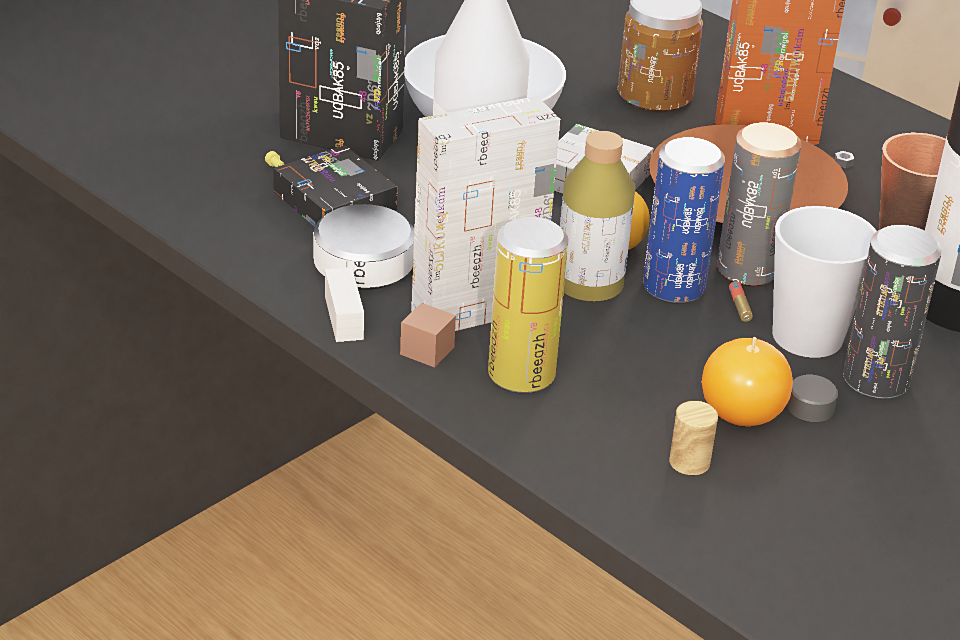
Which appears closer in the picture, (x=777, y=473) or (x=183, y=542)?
(x=777, y=473)

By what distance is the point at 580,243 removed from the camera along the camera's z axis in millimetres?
1509

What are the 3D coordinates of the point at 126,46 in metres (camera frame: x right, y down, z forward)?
(-0.355, -0.275, 1.857)

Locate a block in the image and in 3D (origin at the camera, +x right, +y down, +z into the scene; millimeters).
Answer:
[344,304], at (-108, -12, 1470)

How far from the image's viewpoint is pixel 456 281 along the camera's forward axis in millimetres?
1464

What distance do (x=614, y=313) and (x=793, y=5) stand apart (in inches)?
14.42

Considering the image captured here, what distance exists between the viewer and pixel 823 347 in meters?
1.49

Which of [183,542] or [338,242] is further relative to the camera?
[183,542]

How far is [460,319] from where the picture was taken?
4.885 ft

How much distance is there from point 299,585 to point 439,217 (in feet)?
3.72

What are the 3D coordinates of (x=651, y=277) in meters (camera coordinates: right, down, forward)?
(0.143, -0.035, 1.536)

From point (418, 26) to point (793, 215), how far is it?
589mm

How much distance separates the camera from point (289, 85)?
5.546ft

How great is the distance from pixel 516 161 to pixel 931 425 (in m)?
0.38

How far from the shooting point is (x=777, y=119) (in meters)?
1.75

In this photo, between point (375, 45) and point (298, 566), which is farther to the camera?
point (298, 566)

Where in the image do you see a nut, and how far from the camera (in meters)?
(844, 159), 1.734 meters

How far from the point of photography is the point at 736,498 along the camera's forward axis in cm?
134.6

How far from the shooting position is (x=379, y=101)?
5.466 feet
